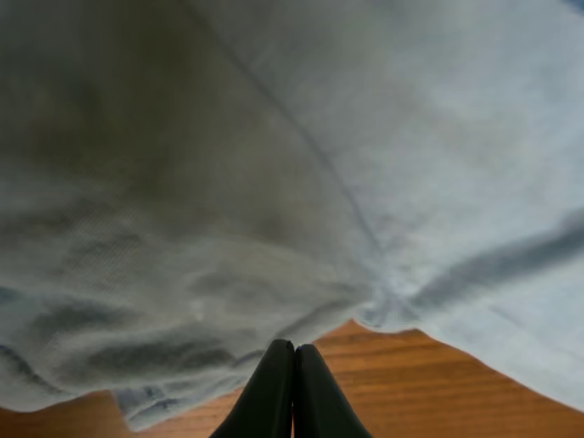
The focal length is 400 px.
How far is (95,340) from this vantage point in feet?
0.41

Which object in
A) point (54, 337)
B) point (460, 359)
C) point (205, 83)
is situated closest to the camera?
point (205, 83)

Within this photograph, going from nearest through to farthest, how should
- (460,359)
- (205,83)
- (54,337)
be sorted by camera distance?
(205,83) → (54,337) → (460,359)

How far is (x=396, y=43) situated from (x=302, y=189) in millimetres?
46

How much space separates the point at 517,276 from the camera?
140mm

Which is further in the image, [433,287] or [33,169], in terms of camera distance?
[433,287]

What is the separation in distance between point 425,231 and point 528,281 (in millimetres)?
48

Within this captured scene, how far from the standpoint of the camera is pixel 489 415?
18.6cm

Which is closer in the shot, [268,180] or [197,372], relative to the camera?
[268,180]

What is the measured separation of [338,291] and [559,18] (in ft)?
0.33

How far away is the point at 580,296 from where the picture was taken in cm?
15.0

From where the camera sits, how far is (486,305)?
0.471ft

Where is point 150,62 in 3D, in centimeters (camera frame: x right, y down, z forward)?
(-3.4, -3.7, 9.5)

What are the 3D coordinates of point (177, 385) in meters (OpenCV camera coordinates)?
(-0.041, 0.059, 0.140)

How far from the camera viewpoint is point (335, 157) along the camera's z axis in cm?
11.4

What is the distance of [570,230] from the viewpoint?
0.14 meters

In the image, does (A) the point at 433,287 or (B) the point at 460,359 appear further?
(B) the point at 460,359

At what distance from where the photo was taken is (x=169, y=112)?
101mm

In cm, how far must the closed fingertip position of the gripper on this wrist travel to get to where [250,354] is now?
4.8

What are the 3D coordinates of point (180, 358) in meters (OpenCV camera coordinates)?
(-0.038, 0.048, 0.135)

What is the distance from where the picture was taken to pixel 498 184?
0.12 metres

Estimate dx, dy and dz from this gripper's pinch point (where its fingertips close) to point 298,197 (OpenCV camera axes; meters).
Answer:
(0.002, -0.040, 0.022)

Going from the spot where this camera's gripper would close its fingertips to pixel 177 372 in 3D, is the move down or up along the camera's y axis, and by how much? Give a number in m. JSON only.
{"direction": "down", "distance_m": 0.019}

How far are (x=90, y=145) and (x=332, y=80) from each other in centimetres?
6.5

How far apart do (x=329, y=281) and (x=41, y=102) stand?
0.09 metres

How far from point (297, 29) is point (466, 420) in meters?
0.19

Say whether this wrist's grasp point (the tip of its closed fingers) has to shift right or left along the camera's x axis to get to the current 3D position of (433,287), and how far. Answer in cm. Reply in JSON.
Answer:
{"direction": "right", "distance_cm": 5.0}
